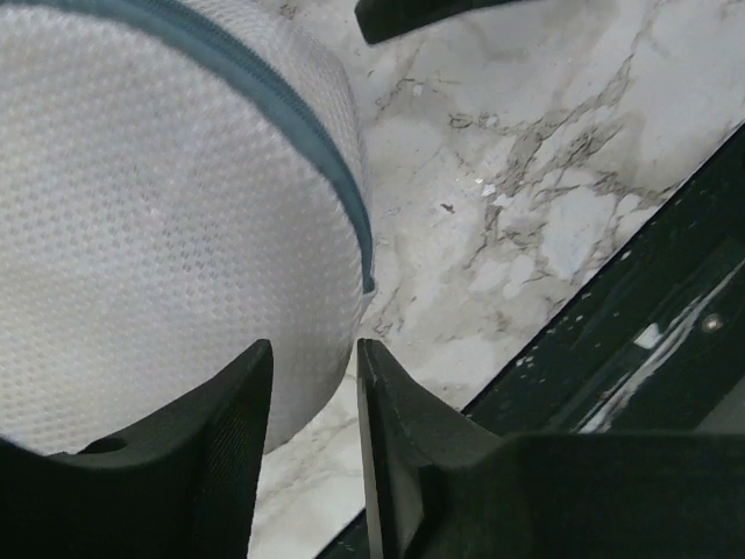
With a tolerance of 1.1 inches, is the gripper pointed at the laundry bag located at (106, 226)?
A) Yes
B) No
B) No
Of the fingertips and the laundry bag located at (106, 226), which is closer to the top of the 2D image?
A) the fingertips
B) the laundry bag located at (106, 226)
B) the laundry bag located at (106, 226)
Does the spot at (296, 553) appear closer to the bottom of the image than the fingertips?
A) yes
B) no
A) yes
